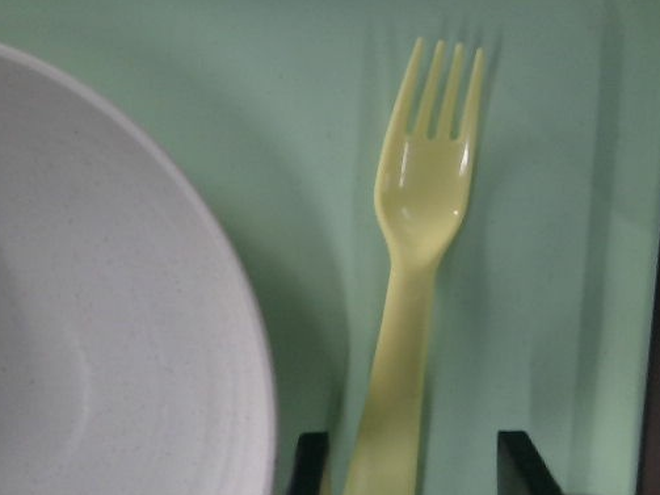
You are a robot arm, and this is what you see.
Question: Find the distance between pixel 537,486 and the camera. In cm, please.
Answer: 12.4 cm.

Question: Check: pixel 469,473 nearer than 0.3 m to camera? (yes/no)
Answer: yes

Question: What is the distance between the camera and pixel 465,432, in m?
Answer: It's 0.171 m away.

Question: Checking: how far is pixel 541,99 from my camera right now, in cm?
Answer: The camera is 15.8 cm from pixel 541,99.

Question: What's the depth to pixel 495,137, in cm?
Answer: That's 16.1 cm.

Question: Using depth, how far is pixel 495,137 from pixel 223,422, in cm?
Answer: Around 10.9 cm, point to point.

